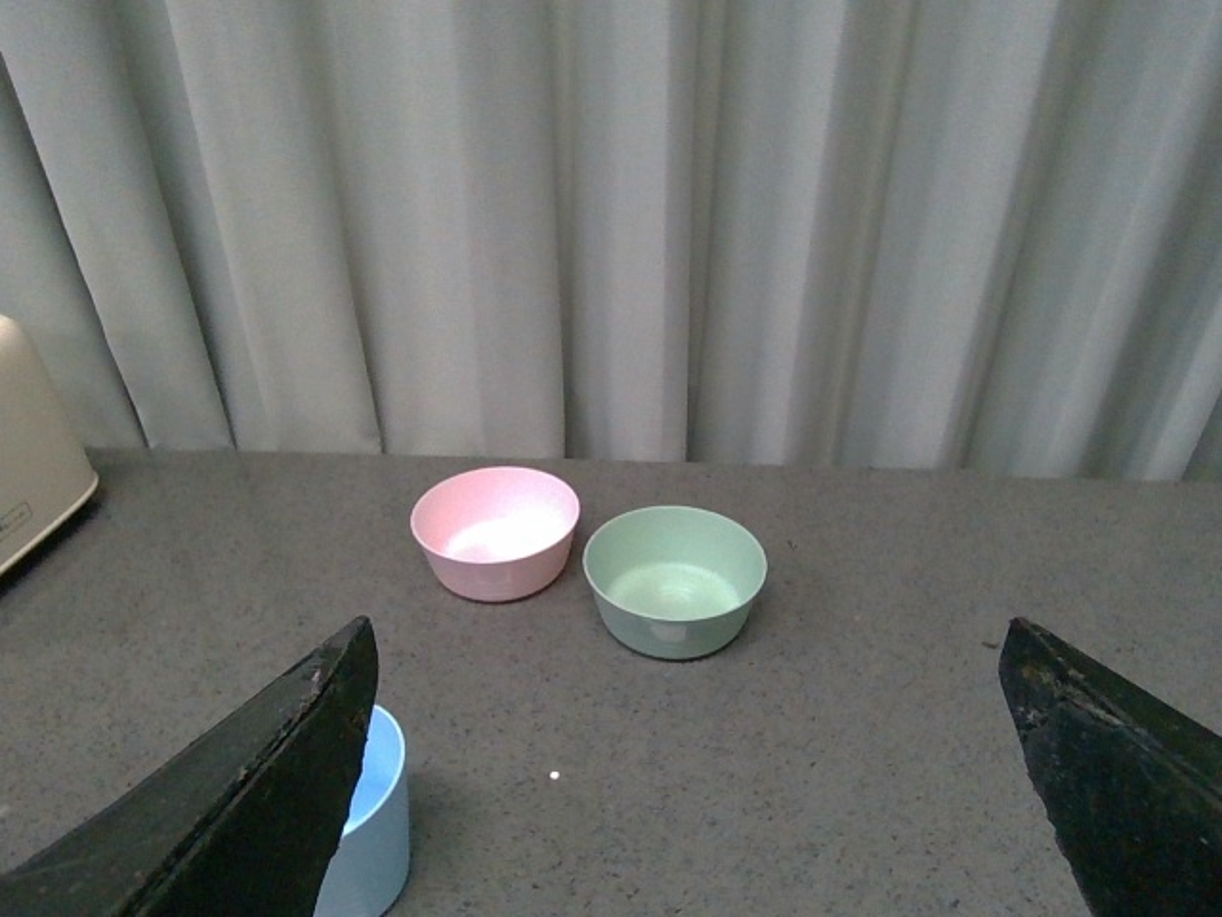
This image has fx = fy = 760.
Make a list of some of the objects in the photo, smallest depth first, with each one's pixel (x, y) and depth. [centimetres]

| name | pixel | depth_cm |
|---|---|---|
| light blue cup | [367, 872] | 31.5 |
| green bowl | [665, 581] | 54.3 |
| beige plastic appliance | [46, 474] | 57.0 |
| white curtain | [986, 235] | 59.3 |
| pink bowl | [493, 533] | 59.6 |

